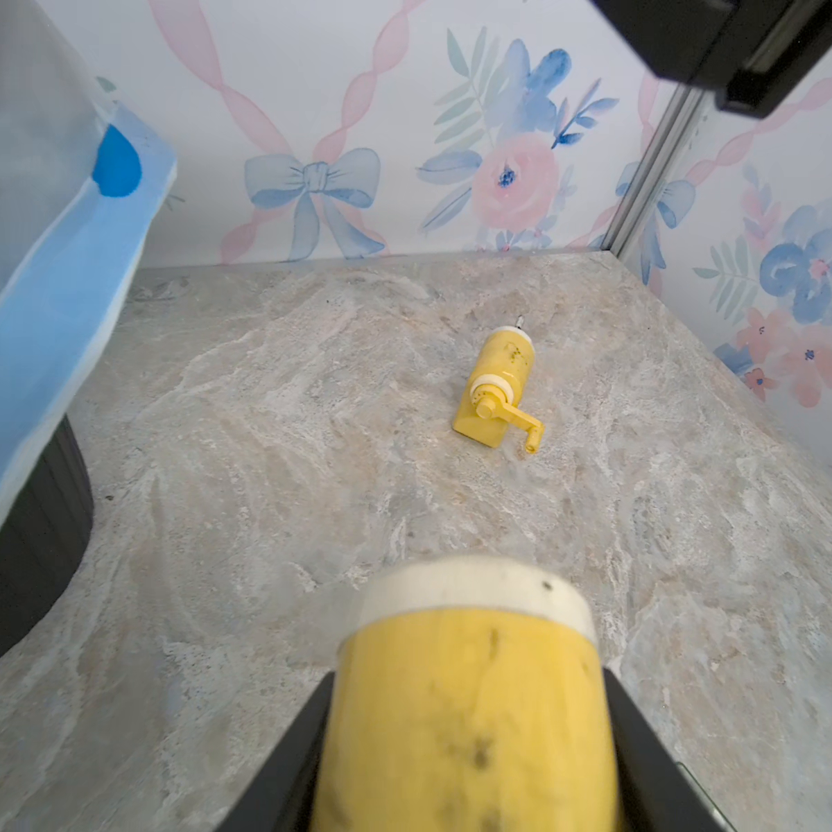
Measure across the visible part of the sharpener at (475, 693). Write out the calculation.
Real size ~ 4.3 cm
Endpoints: (333, 693), (604, 693)
Size in the image = 604 - 333 = 271 px
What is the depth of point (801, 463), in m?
0.547
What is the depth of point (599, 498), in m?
0.430
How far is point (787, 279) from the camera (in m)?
0.605
